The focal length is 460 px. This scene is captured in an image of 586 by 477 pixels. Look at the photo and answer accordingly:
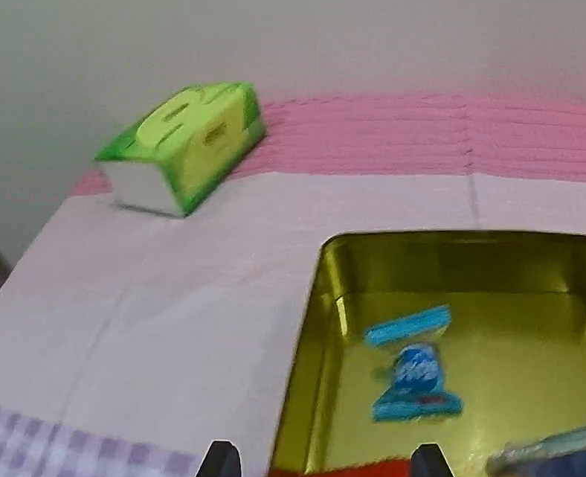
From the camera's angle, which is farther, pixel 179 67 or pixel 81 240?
pixel 179 67

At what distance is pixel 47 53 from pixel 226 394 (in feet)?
1.784

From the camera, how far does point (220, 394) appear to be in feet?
0.805

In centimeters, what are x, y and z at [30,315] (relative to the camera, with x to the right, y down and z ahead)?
(-22.9, 5.5, 34.7)

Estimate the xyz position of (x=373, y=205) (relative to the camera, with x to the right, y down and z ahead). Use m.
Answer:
(0.060, -0.025, 0.341)

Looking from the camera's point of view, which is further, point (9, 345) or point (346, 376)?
point (9, 345)

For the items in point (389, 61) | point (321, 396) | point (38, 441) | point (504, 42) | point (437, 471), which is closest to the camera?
point (437, 471)

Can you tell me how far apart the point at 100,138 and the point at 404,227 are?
0.489m

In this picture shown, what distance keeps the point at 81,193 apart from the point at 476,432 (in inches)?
18.16

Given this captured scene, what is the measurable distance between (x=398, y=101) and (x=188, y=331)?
0.323m

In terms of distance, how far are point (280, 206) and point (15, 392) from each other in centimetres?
25.4

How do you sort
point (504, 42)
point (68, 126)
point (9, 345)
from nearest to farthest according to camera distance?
point (9, 345) → point (504, 42) → point (68, 126)

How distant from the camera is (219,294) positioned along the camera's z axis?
306mm

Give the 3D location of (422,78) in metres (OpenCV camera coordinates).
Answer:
(0.131, -0.174, 0.452)

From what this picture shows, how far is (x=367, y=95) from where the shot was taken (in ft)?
1.584

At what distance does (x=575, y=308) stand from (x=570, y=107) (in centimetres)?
27.4

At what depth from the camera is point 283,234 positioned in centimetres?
33.9

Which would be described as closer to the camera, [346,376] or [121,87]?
[346,376]

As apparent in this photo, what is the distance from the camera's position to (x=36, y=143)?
2.134ft

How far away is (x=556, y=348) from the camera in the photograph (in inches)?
8.56

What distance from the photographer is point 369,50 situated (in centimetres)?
45.0

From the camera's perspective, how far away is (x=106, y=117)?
1.939 feet

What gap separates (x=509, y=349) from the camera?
225 millimetres
